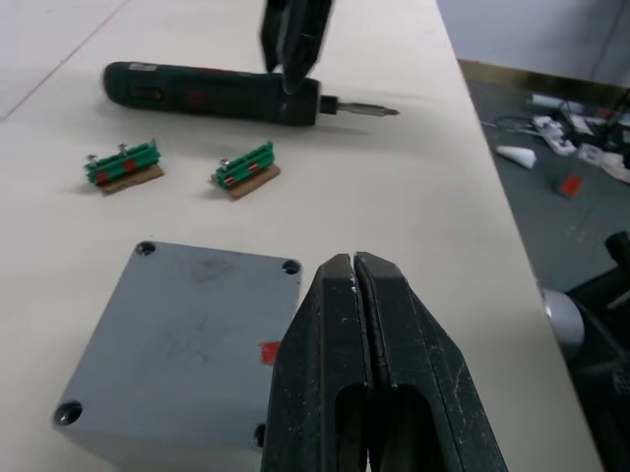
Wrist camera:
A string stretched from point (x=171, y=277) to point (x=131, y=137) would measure 19.0 centimeters.
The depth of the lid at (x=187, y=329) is 13.6 centimeters.
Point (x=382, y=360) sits 6.1 centimeters from the camera.
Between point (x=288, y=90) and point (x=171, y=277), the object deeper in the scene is point (x=288, y=90).
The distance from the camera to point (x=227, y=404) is 12.0 centimeters.
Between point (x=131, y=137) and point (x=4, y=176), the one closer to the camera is point (x=4, y=176).
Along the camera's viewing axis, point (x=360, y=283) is 8.0 centimeters out.
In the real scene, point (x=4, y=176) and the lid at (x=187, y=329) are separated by 21.3 centimeters, point to point.
